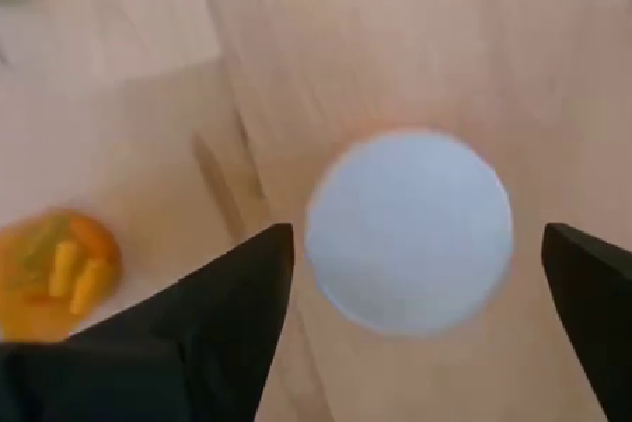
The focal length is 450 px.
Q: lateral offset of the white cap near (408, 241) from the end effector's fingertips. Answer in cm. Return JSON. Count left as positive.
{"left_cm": 0.5}
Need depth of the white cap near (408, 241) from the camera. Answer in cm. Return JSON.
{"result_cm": 9.7}
